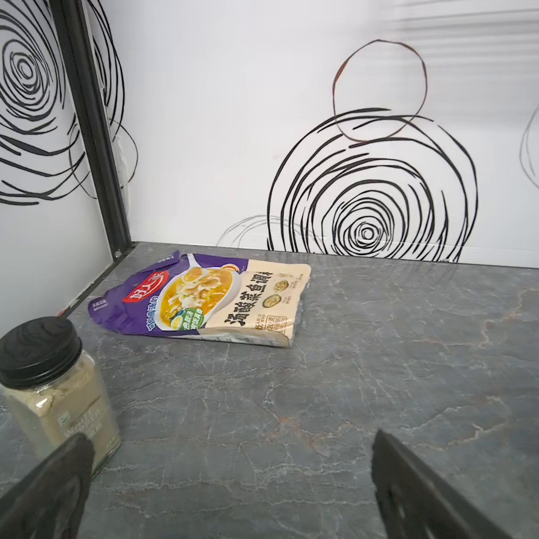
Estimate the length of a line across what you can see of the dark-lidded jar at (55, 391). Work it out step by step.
Actual size ~ 10.9 cm
Edges: (18, 326), (99, 468)
Size in pixels = sqrt((99 - 18)**2 + (468 - 326)**2) = 163 px
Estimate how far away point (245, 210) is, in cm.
52.3
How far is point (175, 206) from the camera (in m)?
0.544
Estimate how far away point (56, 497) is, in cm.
7.6
